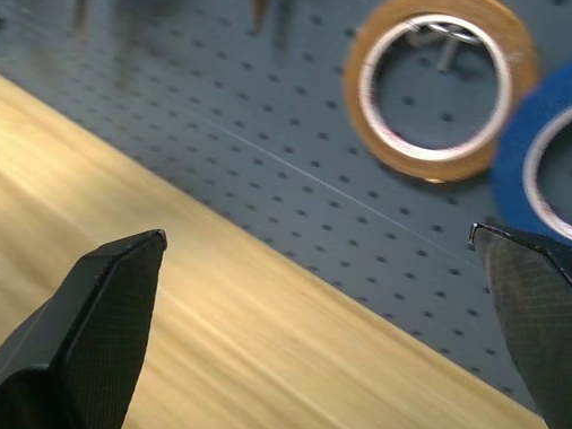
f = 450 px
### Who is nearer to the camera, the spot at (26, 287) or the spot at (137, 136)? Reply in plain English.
That would be the spot at (26, 287).

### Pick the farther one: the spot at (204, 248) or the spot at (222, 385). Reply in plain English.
That would be the spot at (204, 248).

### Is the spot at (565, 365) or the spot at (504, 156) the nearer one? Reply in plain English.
The spot at (565, 365) is nearer the lens.

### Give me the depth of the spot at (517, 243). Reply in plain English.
It's roughly 8.7 cm from the lens.

